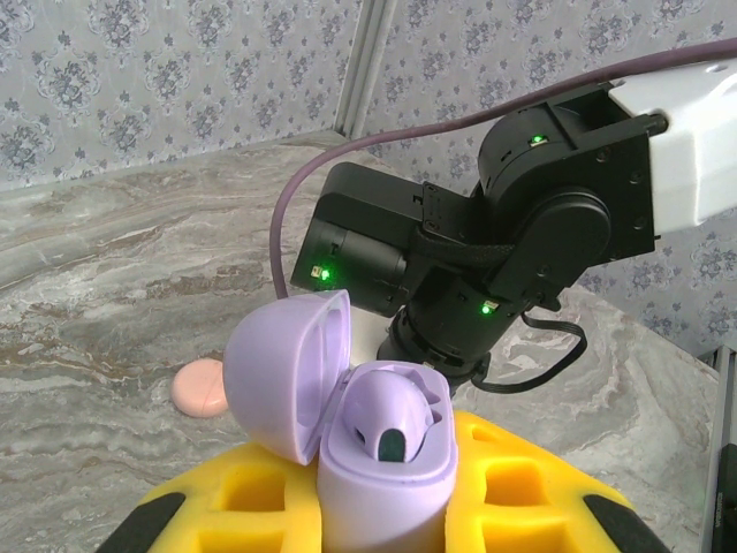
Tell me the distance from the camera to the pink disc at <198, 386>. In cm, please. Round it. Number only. 34
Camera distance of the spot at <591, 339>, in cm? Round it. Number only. 56
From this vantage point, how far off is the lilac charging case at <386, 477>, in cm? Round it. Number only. 6
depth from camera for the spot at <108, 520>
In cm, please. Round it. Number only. 28
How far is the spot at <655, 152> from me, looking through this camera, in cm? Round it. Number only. 17
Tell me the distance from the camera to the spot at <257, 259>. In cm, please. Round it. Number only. 51
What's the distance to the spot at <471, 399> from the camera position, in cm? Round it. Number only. 44
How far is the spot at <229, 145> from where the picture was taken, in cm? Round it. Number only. 71
